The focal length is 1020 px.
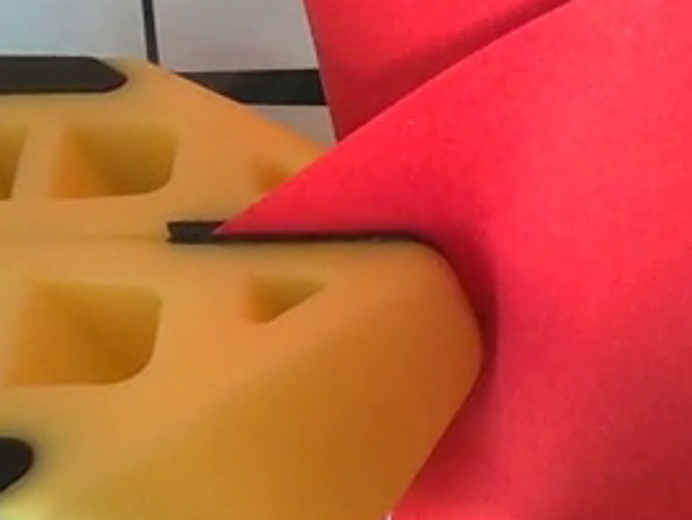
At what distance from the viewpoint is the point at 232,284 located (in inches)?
3.17

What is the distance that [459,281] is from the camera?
8.5cm

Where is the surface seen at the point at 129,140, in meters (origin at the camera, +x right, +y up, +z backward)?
(-0.019, 0.011, -0.096)

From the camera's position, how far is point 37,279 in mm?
81

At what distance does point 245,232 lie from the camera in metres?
0.084

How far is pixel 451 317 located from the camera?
8.4cm

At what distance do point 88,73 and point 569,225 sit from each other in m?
0.051

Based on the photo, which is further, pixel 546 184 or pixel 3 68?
pixel 3 68

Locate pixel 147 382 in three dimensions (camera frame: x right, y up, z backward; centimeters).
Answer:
(-1.4, -0.9, -7.4)

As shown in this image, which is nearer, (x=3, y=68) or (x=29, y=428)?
(x=29, y=428)

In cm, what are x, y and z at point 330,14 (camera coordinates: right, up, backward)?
(-0.1, 2.4, -10.3)

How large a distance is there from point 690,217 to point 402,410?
0.095 feet

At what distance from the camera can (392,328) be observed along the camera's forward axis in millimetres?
80

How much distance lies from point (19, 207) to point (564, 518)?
0.053m

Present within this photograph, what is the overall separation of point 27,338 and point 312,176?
2.5 cm

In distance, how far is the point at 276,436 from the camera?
7.6 cm

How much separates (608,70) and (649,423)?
2.7 centimetres

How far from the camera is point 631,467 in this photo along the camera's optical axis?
3.06 inches

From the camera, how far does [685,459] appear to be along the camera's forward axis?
0.073 meters

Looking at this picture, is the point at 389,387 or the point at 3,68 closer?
the point at 389,387
